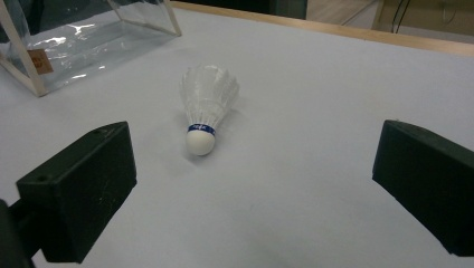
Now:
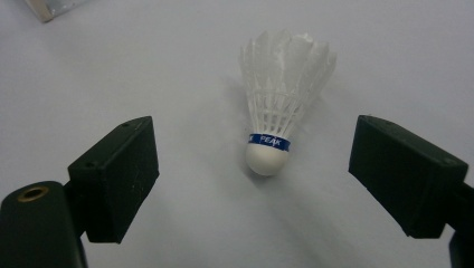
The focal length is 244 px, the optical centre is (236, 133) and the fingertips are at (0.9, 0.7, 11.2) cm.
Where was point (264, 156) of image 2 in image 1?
[196, 136]
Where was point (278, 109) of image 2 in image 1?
[203, 109]
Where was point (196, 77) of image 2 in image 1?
[153, 113]
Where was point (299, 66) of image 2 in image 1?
[211, 82]
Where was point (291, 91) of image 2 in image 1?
[208, 96]
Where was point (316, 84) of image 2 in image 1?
[225, 92]
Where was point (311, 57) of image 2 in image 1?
[218, 77]
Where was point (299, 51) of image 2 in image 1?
[210, 73]
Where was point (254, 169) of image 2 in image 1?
[193, 151]
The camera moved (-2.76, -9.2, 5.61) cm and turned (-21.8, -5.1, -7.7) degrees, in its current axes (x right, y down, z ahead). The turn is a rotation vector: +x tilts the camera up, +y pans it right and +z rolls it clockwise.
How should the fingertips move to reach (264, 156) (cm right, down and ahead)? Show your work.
Same point in image 1: (196, 136)
Lens distortion: small
Corrected for the turn = (196, 136) rotated by (21.8, 5.1, 7.7) degrees = (223, 35)
Disparity in y = 35 - 156 = -121 px
Pixels from centre = 35 - 133 = -98 px
Depth = (focal length * move down - pixels from centre * move ahead) / disparity = (244 * (-9.2) - (-98) * 5.61) / (-121) = (-2244.8 - (-549.78)) / (-121) = -1695.02 / (-121) = 14.0 cm
Right of the camera = (x - centre x) * depth / focal length = (264 - 236) * 14.0 / 244 = 1.6 cm
Down from the camera = (y - centre y) * depth / focal length = (156 - 133) * 14.0 / 244 = 1.3 cm
Offset = (right, down, depth) - fingertips = (1.6, 1.3, 14.0) - (0.9, 0.7, 11.2) = (0.7, 0.6, 2.8) cm
Between the fingers? no
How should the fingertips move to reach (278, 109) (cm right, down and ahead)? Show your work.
Same point in image 1: (203, 109)
Lens distortion: small
Corrected for the turn = (203, 109) rotated by (21.8, 5.1, 7.7) degrees = (233, 4)
Disparity in y = 4 - 109 = -105 px
Pixels from centre = 4 - 133 = -129 px
Depth = (focal length * move down - pixels from centre * move ahead) / disparity = (244 * (-9.2) - (-129) * 5.61) / (-105) = (-2244.8 - (-723.69)) / (-105) = -1521.11 / (-105) = 14.5 cm
Right of the camera = (x - centre x) * depth / focal length = (278 - 236) * 14.5 / 244 = 2.5 cm
Down from the camera = (y - centre y) * depth / focal length = (109 - 133) * 14.5 / 244 = -1.4 cm
Offset = (right, down, depth) - fingertips = (2.5, -1.4, 14.5) - (0.9, 0.7, 11.2) = (1.6, -2.1, 3.3) cm
Between the fingers? no
